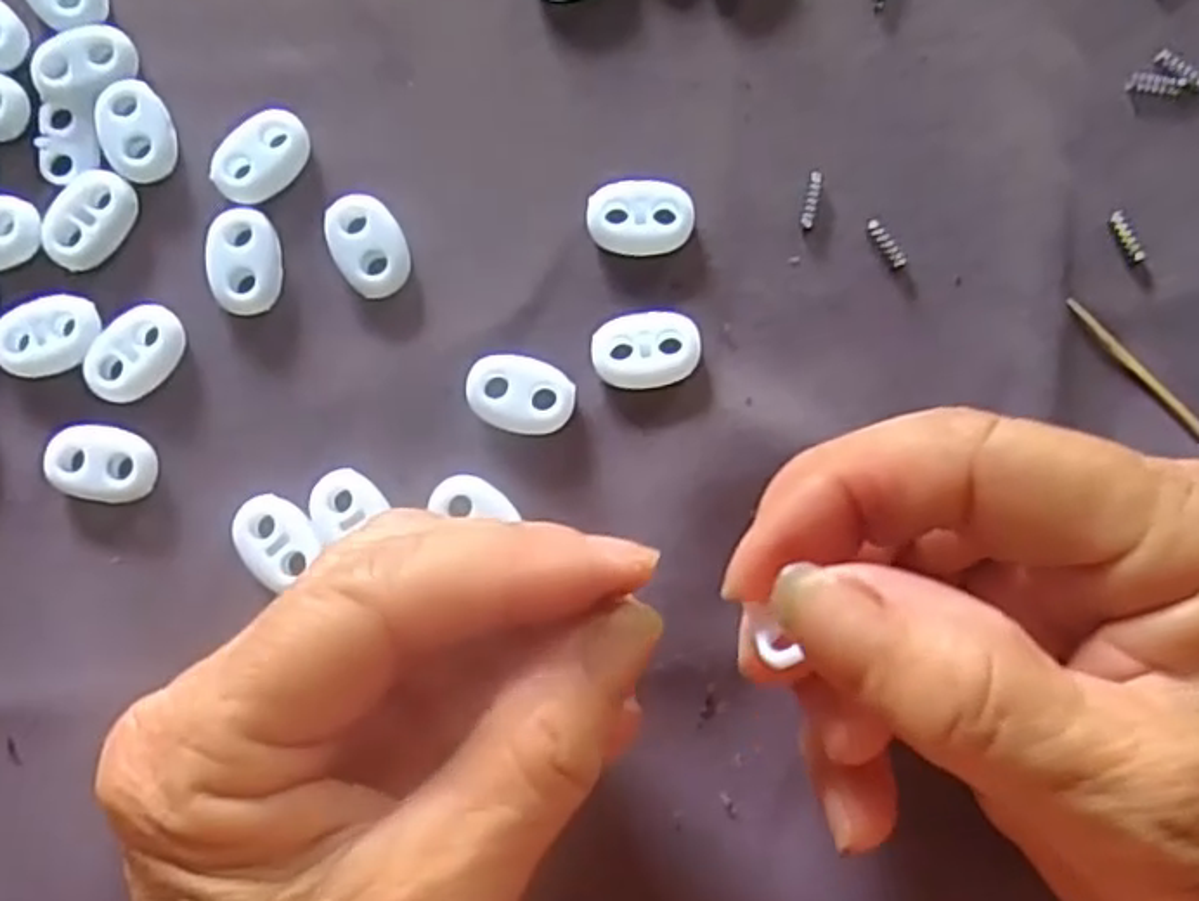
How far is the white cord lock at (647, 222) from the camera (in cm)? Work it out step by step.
Edges: (585, 217), (695, 217)
Physical span: about 2.4 cm
Span in pixels = 695 - 585 = 110 px
Focal length: about 1010 px
Depth = focal length * physical span / span in pixels = 1010 * 2.4 / 110 = 22.0 cm
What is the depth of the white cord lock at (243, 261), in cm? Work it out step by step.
Edges: (243, 207), (243, 316)
Physical span: about 2.3 cm
Span in pixels = 316 - 207 = 109 px
Depth = focal length * physical span / span in pixels = 1010 * 2.3 / 109 = 21.3 cm
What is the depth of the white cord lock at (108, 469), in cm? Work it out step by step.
Edges: (43, 454), (159, 471)
Physical span: about 2.5 cm
Span in pixels = sqrt((159 - 43)^2 + (471 - 454)^2) = 117 px
Depth = focal length * physical span / span in pixels = 1010 * 2.5 / 117 = 21.6 cm
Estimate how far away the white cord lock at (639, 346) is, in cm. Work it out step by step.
Edges: (590, 351), (701, 351)
Physical span: about 2.3 cm
Span in pixels = 701 - 590 = 111 px
Depth = focal length * physical span / span in pixels = 1010 * 2.3 / 111 = 20.9 cm
